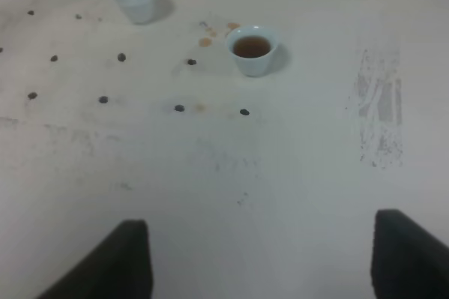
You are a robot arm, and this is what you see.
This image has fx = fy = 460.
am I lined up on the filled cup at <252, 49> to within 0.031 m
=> Nope.
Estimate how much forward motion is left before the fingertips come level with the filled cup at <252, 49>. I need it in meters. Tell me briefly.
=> Looks like 0.411 m.
